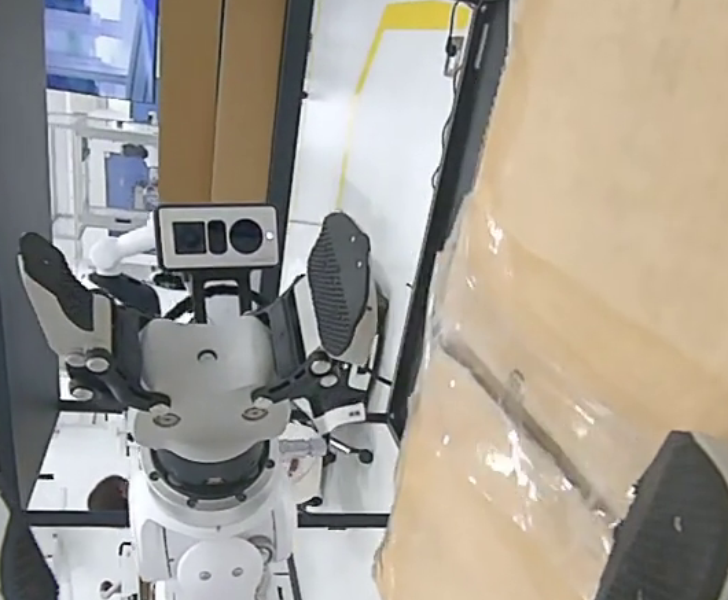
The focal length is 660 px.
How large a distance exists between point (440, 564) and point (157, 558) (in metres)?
0.227

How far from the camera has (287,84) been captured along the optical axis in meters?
0.761

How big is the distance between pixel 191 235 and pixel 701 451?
29.7 centimetres

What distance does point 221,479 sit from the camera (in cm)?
32.6

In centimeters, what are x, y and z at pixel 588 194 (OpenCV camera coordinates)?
(5.1, -2.2, 15.6)

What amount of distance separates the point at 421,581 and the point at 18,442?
76.3 centimetres

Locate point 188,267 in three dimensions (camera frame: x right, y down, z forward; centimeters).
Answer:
(-9.1, -1.1, 34.9)

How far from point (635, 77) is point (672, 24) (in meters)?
0.013

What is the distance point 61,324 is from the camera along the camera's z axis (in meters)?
0.243

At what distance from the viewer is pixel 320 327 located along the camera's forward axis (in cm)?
26.5

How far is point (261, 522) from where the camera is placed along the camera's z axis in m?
0.370

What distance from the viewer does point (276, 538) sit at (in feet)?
1.299

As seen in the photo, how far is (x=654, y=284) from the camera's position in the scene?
0.132 meters

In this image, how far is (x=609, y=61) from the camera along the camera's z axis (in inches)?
6.04

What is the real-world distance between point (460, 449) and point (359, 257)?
0.087 meters

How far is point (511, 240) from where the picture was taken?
0.187 metres

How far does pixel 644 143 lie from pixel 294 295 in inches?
7.01

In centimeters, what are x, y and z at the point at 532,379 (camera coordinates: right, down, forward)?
(4.3, 2.3, 17.1)
